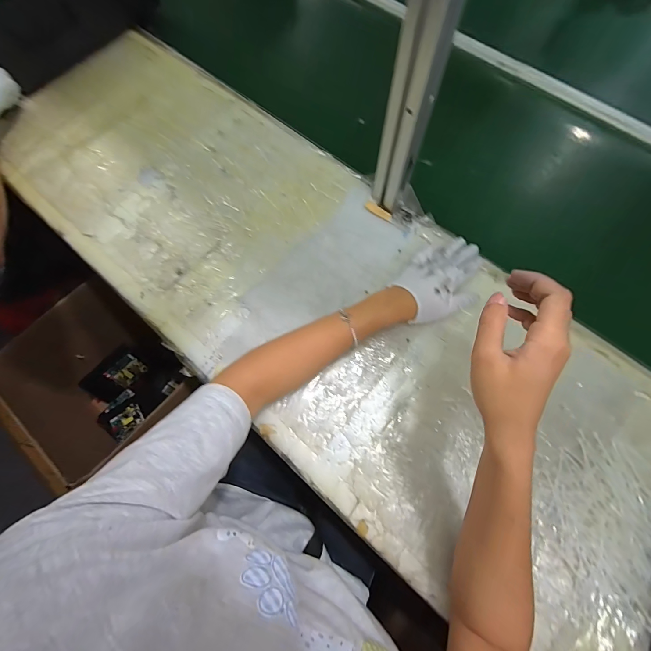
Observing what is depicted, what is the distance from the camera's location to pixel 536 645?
36.9cm

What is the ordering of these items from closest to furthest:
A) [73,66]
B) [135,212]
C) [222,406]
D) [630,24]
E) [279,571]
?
1. [279,571]
2. [222,406]
3. [135,212]
4. [73,66]
5. [630,24]

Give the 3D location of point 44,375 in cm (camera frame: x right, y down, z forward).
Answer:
(-86.7, 15.4, 102.0)

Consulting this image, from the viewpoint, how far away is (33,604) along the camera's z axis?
178 millimetres

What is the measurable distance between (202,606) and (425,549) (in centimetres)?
27.6

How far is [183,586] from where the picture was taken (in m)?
0.230

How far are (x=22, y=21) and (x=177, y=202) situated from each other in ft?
1.511

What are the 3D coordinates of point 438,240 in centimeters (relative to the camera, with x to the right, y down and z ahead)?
(18.0, -13.5, 52.7)

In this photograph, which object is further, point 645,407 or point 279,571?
point 645,407

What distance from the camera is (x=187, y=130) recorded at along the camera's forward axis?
631 millimetres

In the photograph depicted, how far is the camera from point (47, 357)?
0.991 m

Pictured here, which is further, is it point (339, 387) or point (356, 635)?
point (339, 387)

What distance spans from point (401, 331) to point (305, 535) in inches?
12.81

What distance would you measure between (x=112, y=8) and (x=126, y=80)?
0.576 ft

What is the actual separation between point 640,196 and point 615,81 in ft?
1.696

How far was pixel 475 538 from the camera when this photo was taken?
1.013 feet

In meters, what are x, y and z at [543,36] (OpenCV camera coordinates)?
(0.643, -0.855, 0.977)

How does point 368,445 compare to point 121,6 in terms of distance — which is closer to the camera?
point 368,445

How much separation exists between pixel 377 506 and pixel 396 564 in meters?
0.065

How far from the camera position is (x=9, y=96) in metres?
0.626

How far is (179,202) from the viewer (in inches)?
22.79

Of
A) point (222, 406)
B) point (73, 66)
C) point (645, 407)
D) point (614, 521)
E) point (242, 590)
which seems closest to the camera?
point (242, 590)

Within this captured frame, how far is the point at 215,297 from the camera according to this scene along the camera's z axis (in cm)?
50.9
